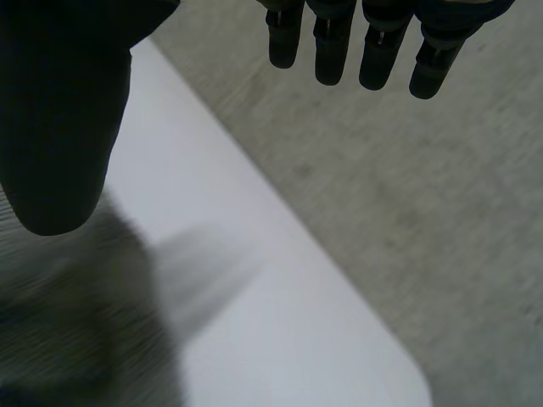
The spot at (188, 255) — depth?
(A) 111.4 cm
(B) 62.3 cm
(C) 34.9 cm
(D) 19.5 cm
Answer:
C
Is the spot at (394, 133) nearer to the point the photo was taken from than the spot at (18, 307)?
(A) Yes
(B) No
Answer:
B
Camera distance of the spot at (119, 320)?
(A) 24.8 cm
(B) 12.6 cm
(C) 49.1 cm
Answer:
A
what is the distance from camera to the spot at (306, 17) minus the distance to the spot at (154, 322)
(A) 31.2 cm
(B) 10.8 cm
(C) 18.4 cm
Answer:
A
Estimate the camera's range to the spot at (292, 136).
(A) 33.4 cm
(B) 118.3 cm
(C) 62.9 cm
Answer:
C
